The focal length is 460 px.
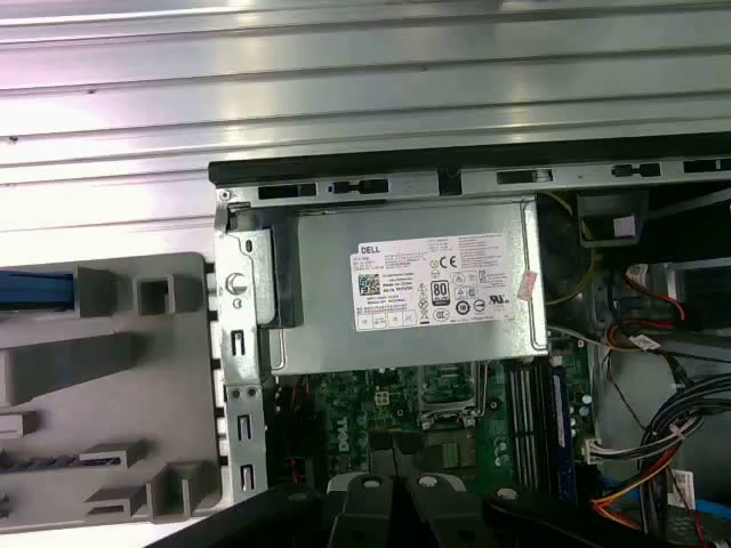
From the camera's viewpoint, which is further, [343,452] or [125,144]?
[125,144]

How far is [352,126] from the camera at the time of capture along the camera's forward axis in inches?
15.17

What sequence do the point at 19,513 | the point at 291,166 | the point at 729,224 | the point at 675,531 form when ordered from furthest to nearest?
the point at 19,513, the point at 675,531, the point at 729,224, the point at 291,166

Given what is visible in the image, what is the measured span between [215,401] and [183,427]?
1.26 inches

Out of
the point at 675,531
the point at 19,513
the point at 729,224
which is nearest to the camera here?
the point at 729,224

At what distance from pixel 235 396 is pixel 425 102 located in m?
0.297

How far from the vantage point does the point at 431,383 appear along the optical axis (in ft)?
1.175

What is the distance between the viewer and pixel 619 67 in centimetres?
39.3

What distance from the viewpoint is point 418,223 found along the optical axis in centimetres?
22.2

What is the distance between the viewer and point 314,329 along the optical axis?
0.717 feet

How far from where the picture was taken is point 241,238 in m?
0.207

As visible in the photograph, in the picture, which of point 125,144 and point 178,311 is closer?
point 178,311

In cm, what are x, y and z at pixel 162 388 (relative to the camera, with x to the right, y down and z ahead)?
(-16.2, 8.9, 36.6)

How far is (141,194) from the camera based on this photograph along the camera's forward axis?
379mm

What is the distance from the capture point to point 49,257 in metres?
0.375

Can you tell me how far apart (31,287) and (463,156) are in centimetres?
27.8

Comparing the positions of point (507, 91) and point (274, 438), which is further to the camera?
point (507, 91)

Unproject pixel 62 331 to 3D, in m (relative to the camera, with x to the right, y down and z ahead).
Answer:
(-0.243, 0.042, 0.363)

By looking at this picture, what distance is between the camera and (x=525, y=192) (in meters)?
0.219

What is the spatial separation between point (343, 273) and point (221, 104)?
245mm

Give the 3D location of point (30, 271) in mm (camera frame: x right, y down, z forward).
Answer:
(-274, -7, 370)

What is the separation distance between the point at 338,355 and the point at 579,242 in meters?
0.239

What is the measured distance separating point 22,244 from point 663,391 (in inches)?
21.83
